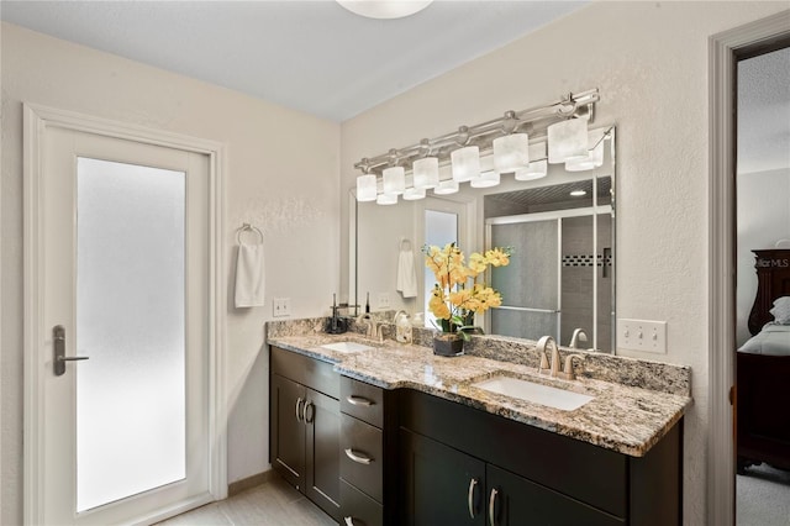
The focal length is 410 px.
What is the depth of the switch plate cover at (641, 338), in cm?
152.6
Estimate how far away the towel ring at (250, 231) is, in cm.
249.2
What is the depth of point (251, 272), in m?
2.438
